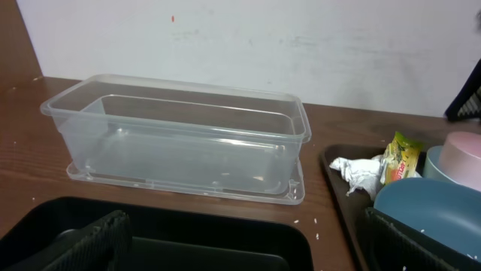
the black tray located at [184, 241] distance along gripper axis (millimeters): 113
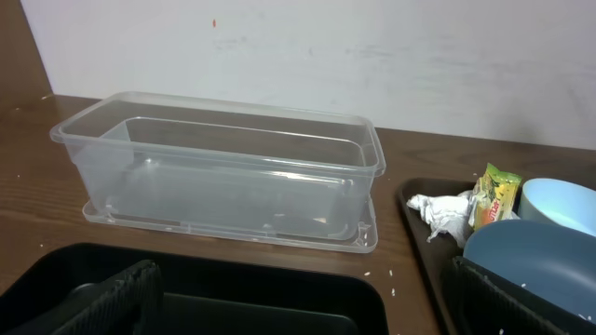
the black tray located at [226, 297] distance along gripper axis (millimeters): 114
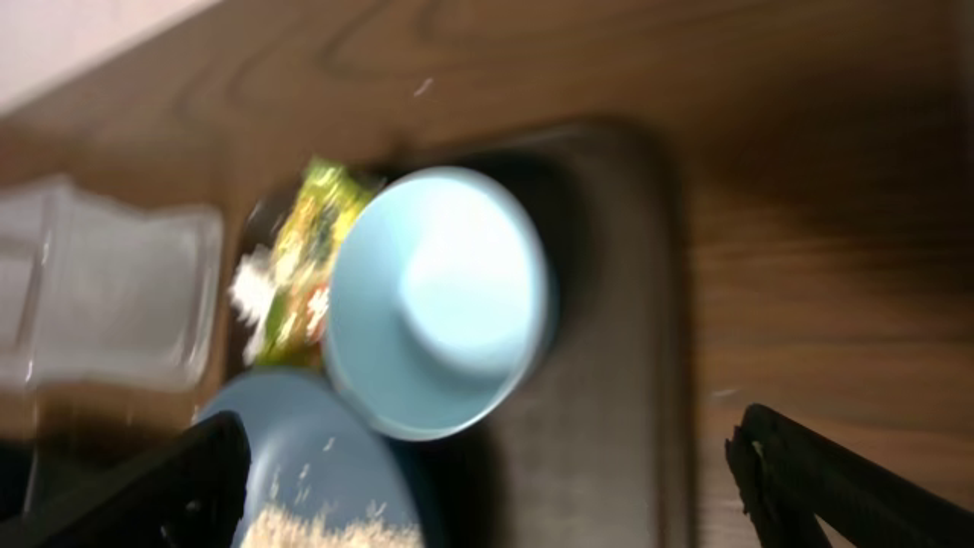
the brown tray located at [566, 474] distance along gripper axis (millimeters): 97
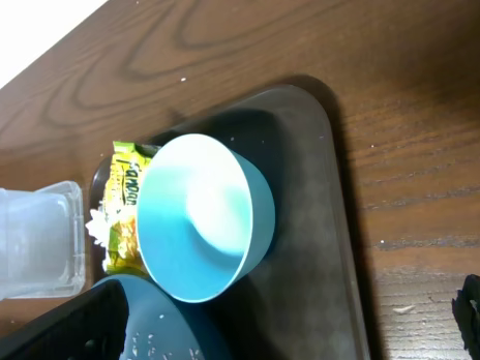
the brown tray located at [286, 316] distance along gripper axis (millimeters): 113
